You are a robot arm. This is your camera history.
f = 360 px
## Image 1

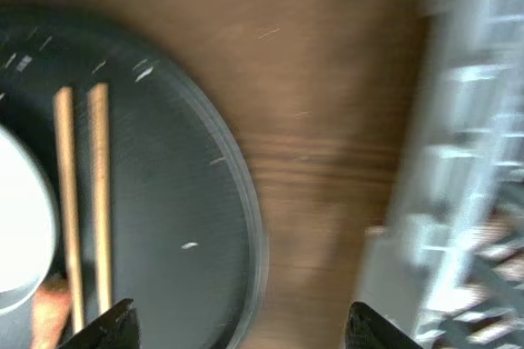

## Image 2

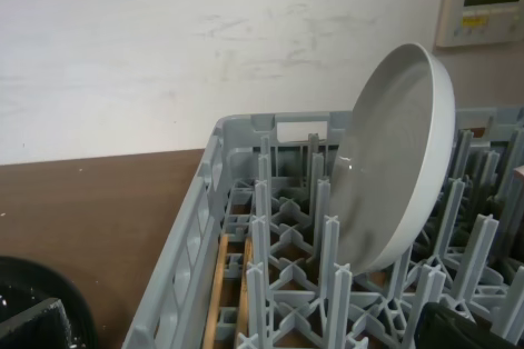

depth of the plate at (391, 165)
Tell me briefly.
Along the camera's viewing axis, the plate at (391, 165) is 31.2 centimetres out.
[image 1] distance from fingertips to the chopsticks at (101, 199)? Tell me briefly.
Distance from the claw tips to the chopsticks at (101, 199) is estimated at 23.3 centimetres.
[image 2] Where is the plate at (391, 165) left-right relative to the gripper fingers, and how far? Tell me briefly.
The TCP must translate sideways to align with the plate at (391, 165), by 13.2 centimetres right.
